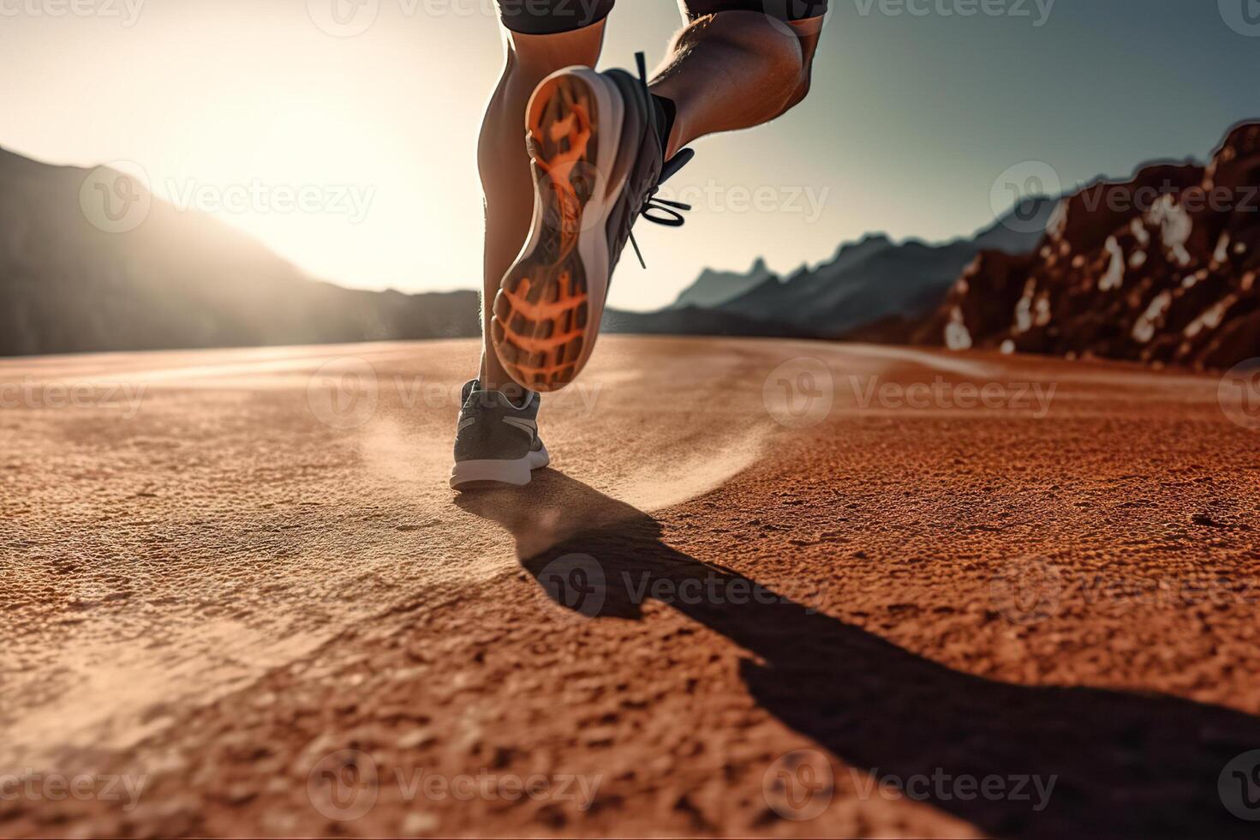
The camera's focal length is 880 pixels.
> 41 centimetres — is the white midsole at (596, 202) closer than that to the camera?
No.
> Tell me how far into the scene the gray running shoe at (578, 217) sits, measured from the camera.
~72.9 centimetres.
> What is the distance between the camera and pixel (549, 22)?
~84.1 centimetres.
